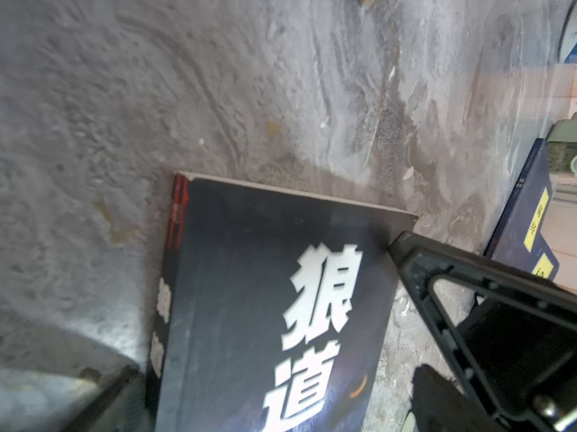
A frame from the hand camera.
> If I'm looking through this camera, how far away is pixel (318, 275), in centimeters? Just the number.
12.1
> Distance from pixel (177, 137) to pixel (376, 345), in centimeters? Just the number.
16.9
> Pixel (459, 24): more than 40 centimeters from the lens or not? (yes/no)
no
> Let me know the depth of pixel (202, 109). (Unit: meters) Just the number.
0.085
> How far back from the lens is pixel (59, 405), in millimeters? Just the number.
77
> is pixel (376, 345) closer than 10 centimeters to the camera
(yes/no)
no
